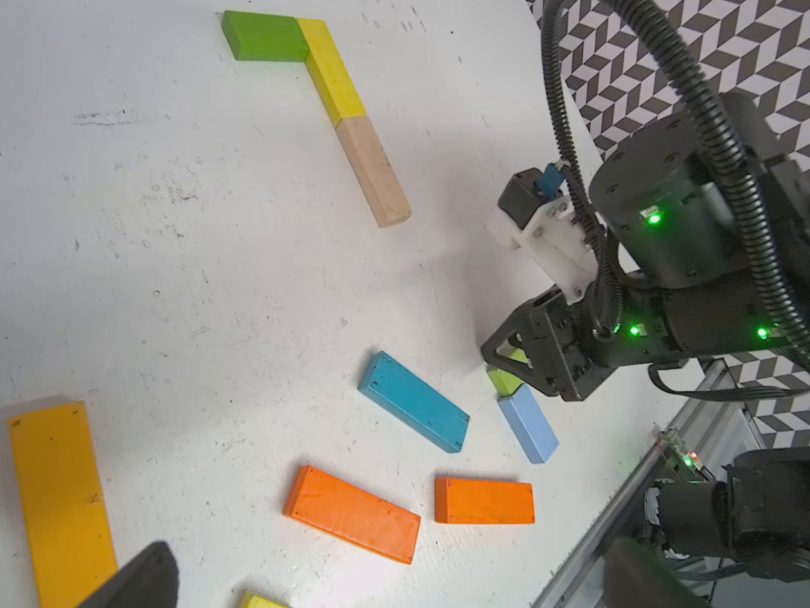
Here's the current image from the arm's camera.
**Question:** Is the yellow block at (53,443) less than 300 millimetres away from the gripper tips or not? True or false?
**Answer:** True

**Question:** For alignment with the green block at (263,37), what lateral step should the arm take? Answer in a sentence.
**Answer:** For the fingers to line up with the green block at (263,37), the hand should shift 82 millimetres to the left.

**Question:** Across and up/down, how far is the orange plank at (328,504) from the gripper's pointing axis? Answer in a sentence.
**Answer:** The sideways and vertical offset from the gripper's axis to the orange plank at (328,504) is 25 millimetres to the left and 132 millimetres down.

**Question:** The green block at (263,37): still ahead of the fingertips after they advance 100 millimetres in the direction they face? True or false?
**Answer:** True

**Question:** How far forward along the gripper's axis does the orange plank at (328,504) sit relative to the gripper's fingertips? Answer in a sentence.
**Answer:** The along-axis distance from the fingertips to the orange plank at (328,504) works out to 122 millimetres.

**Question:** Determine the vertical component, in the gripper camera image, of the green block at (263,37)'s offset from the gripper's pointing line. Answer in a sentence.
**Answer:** In the wrist view, the vertical jog that puts the tool tip in line with the green block at (263,37) is 111 millimetres up.

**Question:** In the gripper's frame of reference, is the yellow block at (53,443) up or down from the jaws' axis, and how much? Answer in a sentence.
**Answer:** In the end effector's frame, the vertical correction needed to align with the yellow block at (53,443) is 58 millimetres down.

